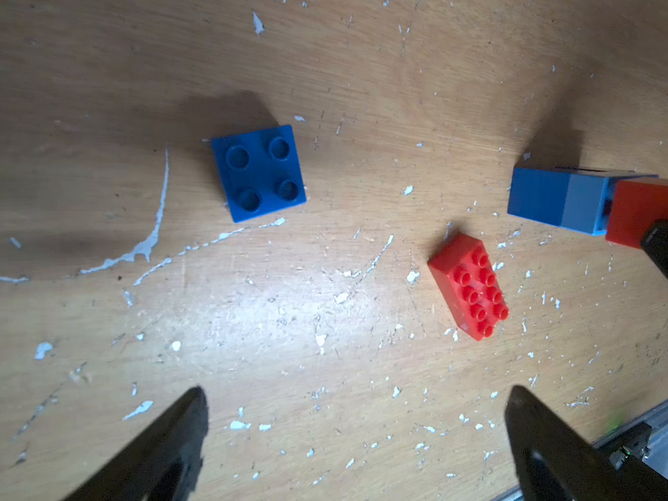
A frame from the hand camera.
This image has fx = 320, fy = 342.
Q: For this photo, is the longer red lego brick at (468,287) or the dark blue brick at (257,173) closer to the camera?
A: The dark blue brick.
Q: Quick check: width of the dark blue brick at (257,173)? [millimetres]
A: About 31 millimetres.
